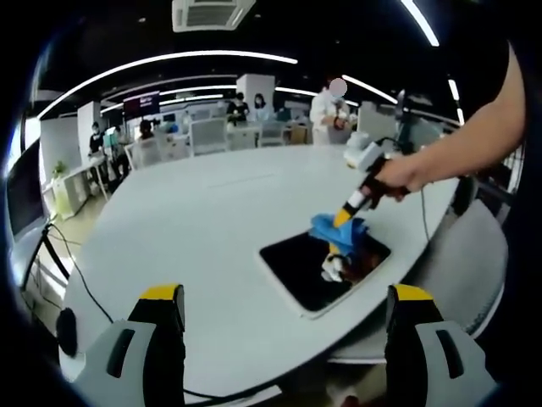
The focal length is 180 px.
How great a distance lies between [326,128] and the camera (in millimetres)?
1643

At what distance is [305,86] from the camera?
4.665 meters

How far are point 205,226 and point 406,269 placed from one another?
0.455 m

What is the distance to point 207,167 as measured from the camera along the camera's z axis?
85.2cm

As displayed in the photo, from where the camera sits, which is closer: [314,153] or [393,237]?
[393,237]

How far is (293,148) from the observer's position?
1.307 meters

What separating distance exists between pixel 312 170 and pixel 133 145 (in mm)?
1972

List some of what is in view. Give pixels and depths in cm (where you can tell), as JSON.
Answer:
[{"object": "cable", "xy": [82, 277]}, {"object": "white table", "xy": [194, 229], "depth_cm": 38.9}, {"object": "blue cleaning cloth", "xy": [336, 231], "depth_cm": 35.8}, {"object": "grey chair", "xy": [461, 246]}]

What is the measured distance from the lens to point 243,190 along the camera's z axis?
1.942 feet

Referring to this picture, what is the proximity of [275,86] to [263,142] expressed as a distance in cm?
266.7

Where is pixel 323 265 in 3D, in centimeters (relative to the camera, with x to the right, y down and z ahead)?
(7.7, 10.3, 29.9)

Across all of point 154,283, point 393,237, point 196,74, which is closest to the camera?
point 154,283

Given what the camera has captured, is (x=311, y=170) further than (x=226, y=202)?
Yes

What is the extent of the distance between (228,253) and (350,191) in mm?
475

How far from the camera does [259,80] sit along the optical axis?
13.872ft

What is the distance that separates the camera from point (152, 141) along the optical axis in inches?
61.08

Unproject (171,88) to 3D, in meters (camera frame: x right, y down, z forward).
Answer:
(-3.291, -3.577, 3.779)

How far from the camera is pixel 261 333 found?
0.191 metres
